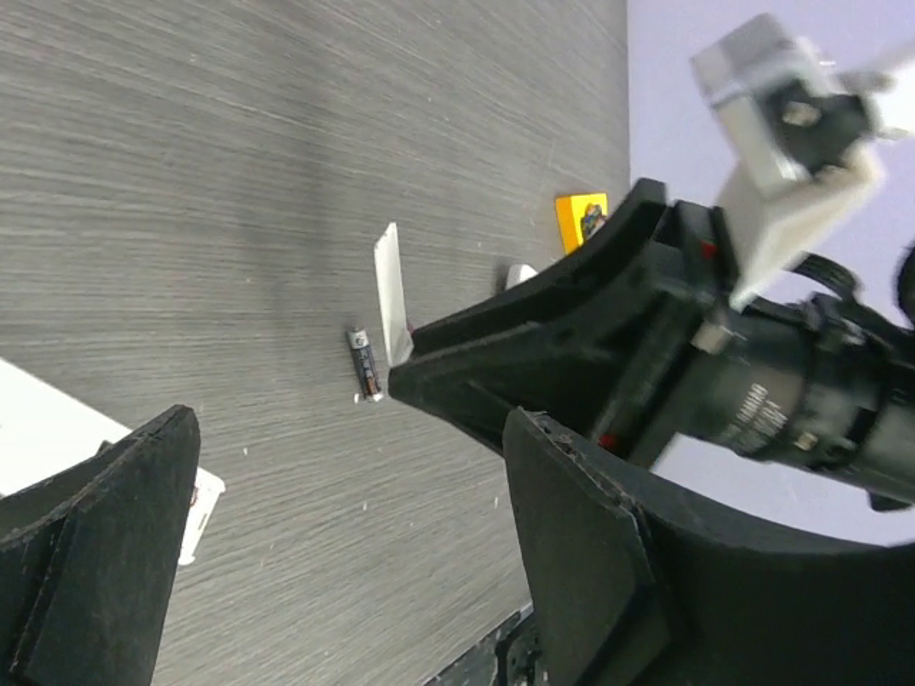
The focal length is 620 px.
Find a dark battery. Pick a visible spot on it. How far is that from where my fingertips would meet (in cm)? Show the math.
Where the fingertips would meet: at (359, 420), depth ~ 14.9 cm
Dark battery: at (358, 339), depth ~ 33.7 cm
Forward = object depth - fingertip depth = 33.7 - 14.9 = 18.8 cm
Right of the fingertips ~ -0.5 cm
Down from the fingertips ~ -2.1 cm
Total distance = sqrt(forward**2 + right**2 + down**2) = sqrt(18.8**2 + (-0.5)**2 + (-2.1)**2) = 18.9 cm
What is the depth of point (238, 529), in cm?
27.9
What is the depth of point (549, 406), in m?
0.230
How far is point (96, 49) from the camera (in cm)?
23.0
